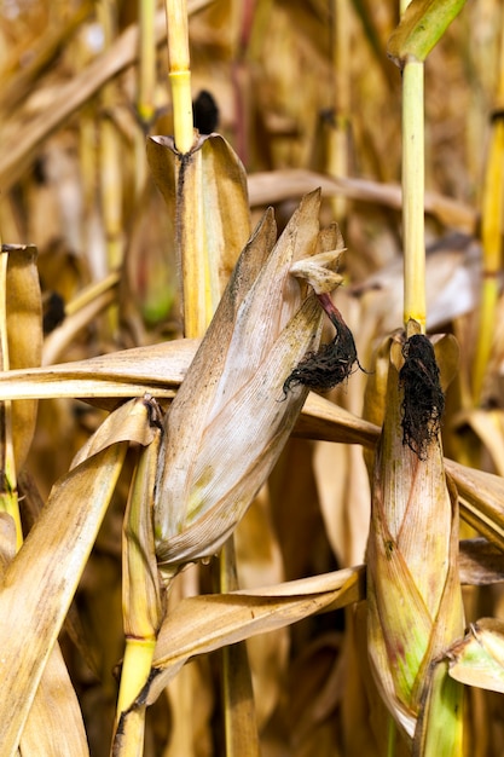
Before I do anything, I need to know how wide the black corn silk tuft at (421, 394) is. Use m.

0.021m

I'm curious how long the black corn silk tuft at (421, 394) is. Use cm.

6.6cm

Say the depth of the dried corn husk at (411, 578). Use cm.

71.8cm

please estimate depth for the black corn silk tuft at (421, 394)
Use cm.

67.5cm

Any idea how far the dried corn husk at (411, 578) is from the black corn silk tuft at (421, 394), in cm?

11.3cm

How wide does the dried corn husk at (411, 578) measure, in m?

0.051m

